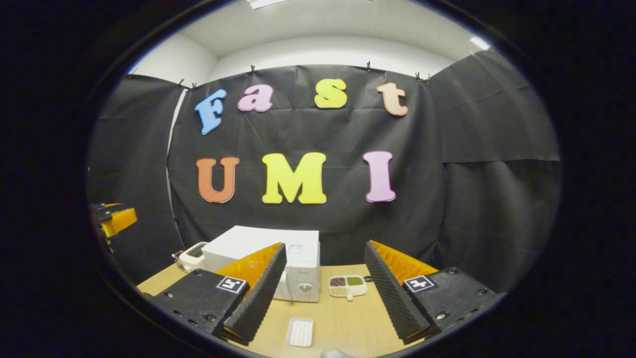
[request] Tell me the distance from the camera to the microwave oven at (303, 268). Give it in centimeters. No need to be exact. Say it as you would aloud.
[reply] Forty centimetres.
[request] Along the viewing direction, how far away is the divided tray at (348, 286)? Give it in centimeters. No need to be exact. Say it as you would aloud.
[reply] Fifty-two centimetres.
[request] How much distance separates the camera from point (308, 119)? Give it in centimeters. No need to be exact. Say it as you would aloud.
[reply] Eighty-three centimetres.
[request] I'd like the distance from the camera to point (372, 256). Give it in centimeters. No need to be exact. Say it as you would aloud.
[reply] Twelve centimetres.
